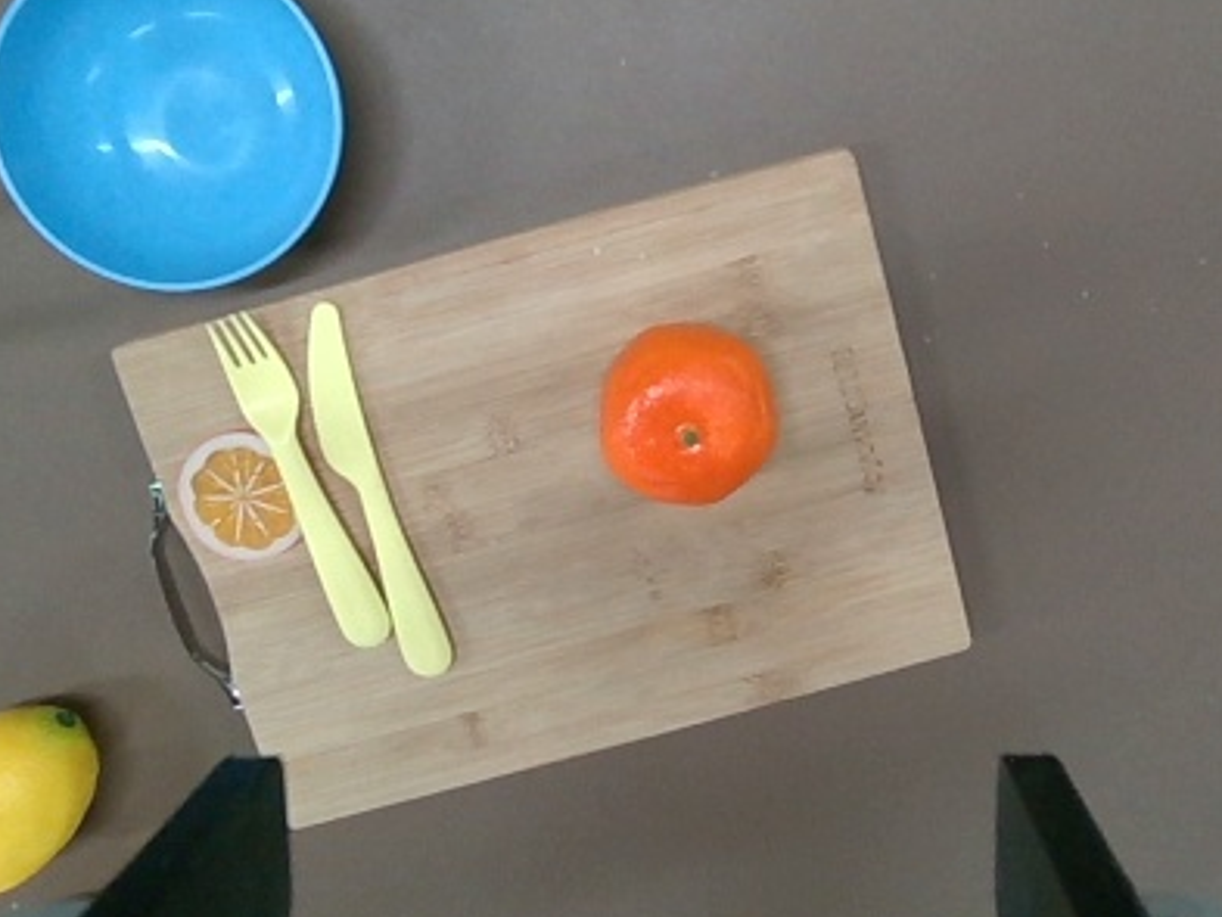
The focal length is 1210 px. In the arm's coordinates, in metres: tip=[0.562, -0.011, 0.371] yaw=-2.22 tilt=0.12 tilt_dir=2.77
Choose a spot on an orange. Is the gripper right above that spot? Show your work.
Orange: at (688, 393)
Going straight down, the gripper lands at: (668, 300)
Gap right in the picture ≈ 0.007 m
Gap up in the picture ≈ -0.026 m
Picture right, in the arm's axes = (cos(yaw), sin(yaw)) = (cos(-2.22), sin(-2.22)) = (-0.605, -0.797)
Picture up, in the arm's axes = (-sin(yaw), cos(yaw)) = (0.797, -0.605)
Move = gap right × picture right + gap up × picture up = 0.007 × (-0.605, -0.797) + (-0.026) × (0.797, -0.605) = (-0.025, 0.010) m
Goal = tip + move = (0.562, -0.011) + (-0.025, 0.010) = (0.537, -0.001) m
Length of the move = √((-0.025)² + 0.010²) = 0.027 m
Lined up (within 0.02 m)? 0.027 ≥ 0.02, so no
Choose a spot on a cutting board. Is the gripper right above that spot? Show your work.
Cutting board: at (620, 617)
Going straight down, the gripper lands at: (668, 300)
Gap right in the picture ≈ -0.026 m
Gap up in the picture ≈ -0.144 m
Picture right, in the arm's axes = (cos(yaw), sin(yaw)) = (cos(-2.22), sin(-2.22)) = (-0.605, -0.797)
Picture up, in the arm's axes = (-sin(yaw), cos(yaw)) = (0.797, -0.605)
Move = gap right × picture right + gap up × picture up = -0.026 × (-0.605, -0.797) + (-0.144) × (0.797, -0.605) = (-0.099, 0.108) m
Goal = tip + move = (0.562, -0.011) + (-0.099, 0.108) = (0.463, 0.097) m
Length of the move = √((-0.099)² + 0.108²) = 0.147 m
Lined up (within 0.02 m)? 0.147 ≥ 0.02, so no
